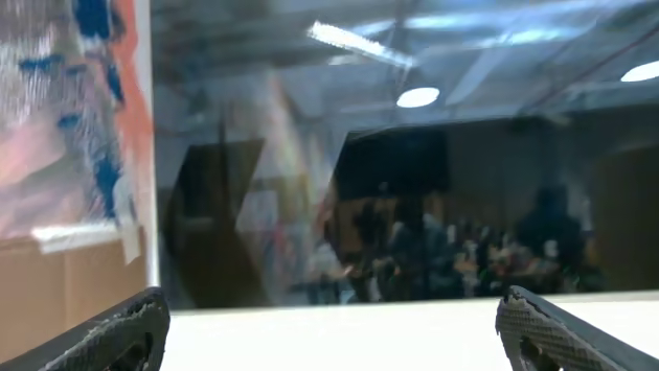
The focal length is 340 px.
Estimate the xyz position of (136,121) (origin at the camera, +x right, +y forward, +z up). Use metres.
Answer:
(-0.467, 0.819, 0.154)

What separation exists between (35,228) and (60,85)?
0.889 feet

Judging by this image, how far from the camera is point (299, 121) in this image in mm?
827

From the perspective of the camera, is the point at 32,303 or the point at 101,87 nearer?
the point at 32,303

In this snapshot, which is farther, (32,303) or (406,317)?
(406,317)

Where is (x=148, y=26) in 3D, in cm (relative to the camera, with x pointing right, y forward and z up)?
(-48.0, 89.3, 42.0)

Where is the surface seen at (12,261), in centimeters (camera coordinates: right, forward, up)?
(-49.6, 52.7, -11.9)

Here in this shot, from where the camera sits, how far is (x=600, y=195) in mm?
752

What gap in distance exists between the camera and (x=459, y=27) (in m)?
0.800

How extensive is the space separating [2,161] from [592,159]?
1.130m

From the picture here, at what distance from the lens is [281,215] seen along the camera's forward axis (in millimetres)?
817

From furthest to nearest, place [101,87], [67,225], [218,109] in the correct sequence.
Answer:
[218,109], [101,87], [67,225]

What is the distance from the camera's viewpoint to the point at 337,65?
0.827 m

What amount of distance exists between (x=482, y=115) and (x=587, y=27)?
30.8cm

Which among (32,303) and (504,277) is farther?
(504,277)

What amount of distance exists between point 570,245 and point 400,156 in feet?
1.410

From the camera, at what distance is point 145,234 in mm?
811

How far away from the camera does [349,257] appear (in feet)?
2.610

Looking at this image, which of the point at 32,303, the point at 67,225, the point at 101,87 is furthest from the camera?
the point at 101,87

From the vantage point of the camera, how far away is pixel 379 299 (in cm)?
78.4

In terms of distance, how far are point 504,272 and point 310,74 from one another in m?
0.650

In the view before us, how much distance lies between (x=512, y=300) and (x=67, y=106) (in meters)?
0.804

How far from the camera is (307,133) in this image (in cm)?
82.3
